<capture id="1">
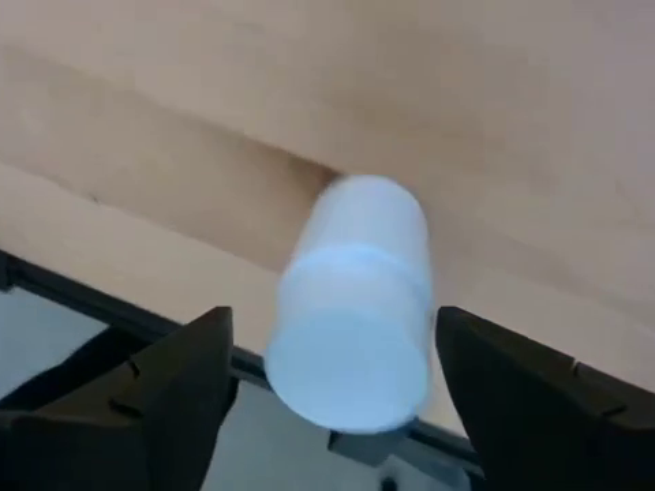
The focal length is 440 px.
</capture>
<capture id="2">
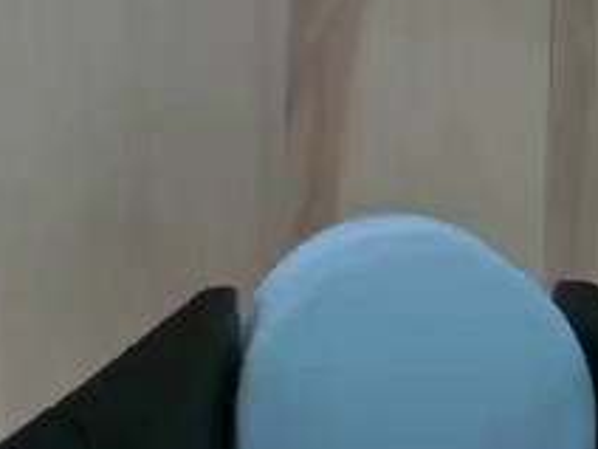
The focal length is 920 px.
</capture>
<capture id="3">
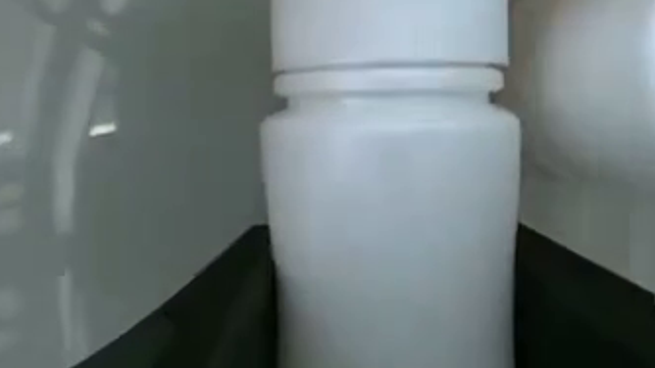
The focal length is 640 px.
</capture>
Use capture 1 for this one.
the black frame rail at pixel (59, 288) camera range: 189 millimeters
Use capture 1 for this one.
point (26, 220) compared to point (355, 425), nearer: point (355, 425)
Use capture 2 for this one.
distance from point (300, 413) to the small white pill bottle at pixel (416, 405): 11 millimeters
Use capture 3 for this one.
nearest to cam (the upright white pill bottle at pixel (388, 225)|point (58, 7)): the upright white pill bottle at pixel (388, 225)
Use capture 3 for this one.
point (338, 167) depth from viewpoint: 82 millimeters
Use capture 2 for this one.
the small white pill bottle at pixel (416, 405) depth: 88 millimeters
